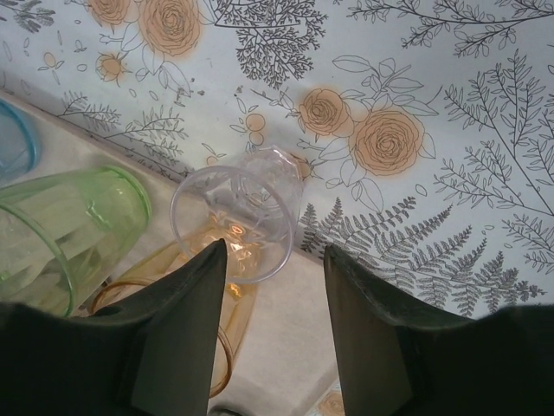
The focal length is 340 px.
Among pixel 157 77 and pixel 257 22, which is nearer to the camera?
pixel 257 22

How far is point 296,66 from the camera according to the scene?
19.3cm

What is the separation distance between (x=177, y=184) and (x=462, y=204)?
182 mm

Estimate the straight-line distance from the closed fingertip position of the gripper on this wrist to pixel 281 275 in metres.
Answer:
0.11

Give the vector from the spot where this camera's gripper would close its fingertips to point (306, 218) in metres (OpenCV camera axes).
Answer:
(0.021, -0.011, 0.082)

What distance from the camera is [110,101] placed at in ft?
0.77

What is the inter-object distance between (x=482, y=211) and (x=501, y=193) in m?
0.01

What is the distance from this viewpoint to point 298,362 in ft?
0.94

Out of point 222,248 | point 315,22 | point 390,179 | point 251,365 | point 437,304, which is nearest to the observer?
point 222,248

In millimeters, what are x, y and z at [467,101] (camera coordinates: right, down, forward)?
(100, -55, 179)

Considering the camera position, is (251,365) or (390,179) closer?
(390,179)

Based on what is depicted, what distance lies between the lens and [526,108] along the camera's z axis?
17.3cm

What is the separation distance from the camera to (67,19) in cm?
21.7

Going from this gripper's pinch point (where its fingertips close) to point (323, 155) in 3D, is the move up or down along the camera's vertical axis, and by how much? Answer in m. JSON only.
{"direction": "up", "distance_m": 0.051}

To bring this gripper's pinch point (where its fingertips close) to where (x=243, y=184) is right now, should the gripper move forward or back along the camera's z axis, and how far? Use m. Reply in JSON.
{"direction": "forward", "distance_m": 0.046}

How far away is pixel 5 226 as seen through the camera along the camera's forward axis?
0.555 feet

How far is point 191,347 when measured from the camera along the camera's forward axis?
0.09 metres

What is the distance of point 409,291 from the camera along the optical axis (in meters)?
0.23

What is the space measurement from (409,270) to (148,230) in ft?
0.64

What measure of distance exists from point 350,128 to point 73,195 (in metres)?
0.17

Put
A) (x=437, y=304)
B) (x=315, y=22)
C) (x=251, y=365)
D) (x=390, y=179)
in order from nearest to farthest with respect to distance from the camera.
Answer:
(x=315, y=22), (x=390, y=179), (x=437, y=304), (x=251, y=365)

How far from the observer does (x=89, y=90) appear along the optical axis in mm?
234

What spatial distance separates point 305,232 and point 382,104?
97mm

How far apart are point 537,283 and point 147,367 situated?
0.24 m

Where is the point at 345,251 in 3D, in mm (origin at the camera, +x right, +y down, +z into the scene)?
(46, 31, 234)

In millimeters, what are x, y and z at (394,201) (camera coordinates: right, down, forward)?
(72, -3, 211)

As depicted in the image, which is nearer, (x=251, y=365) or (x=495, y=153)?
(x=495, y=153)
